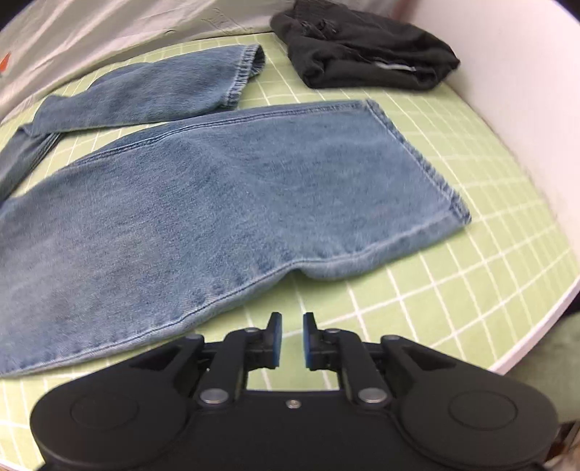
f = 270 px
measured depth of pixel (467, 210)	260mm
camera proximity pixel (477, 420) vs pixel (402, 165)	pixel (477, 420)
pixel (323, 48) distance from lens	312mm
camera range to pixel (373, 219)	242mm
range to pixel (457, 219)	253mm
